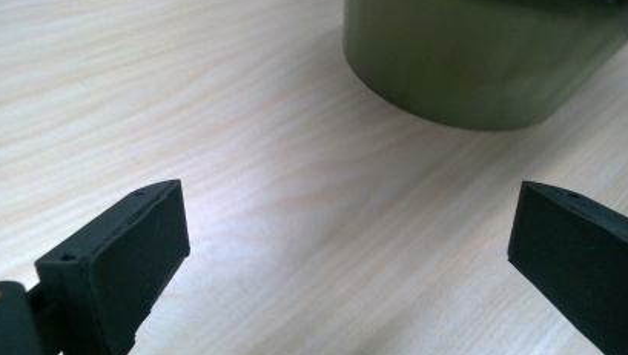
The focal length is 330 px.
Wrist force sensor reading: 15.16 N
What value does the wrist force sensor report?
The wrist force sensor reports 15.16 N.

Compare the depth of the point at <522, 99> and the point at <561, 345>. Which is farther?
point at <522, 99>

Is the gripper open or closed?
Open

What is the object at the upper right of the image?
A rounded olive-green container

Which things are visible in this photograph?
A rounded olive-green container, a light wood-grain surface and two black gripper fingers are visible.

